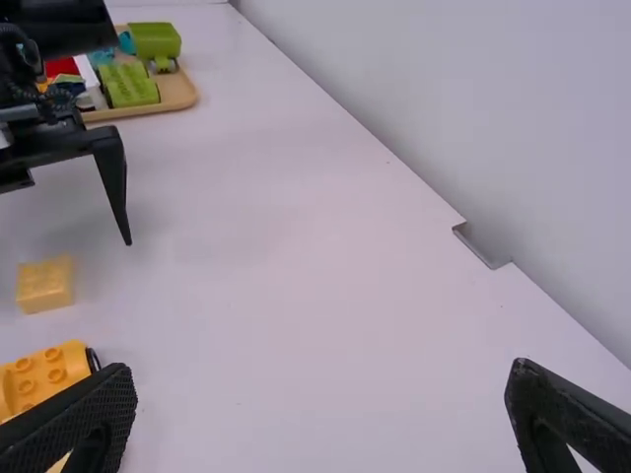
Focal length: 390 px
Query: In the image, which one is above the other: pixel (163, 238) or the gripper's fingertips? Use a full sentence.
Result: Pixel (163, 238) appears above the gripper's fingertips in the image.
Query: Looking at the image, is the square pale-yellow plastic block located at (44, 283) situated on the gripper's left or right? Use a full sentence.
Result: The square pale-yellow plastic block located at (44, 283) lies to the gripper's left.
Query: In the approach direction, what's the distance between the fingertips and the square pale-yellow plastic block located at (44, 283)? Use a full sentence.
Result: The gripper's remaining advance to be level with the square pale-yellow plastic block located at (44, 283) is 17.4 centimetres.
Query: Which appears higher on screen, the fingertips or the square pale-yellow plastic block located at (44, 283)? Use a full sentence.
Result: In the picture, the square pale-yellow plastic block located at (44, 283) appears higher than the fingertips.
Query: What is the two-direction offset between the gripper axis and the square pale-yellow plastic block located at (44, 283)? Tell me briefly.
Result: It's 20.6 centimetres left and 8.1 centimetres down.
